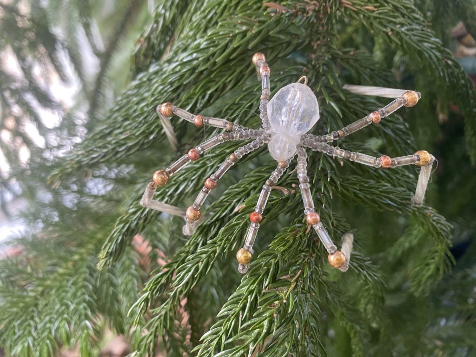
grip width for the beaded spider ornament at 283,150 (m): 0.09
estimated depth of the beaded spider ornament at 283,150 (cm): 14
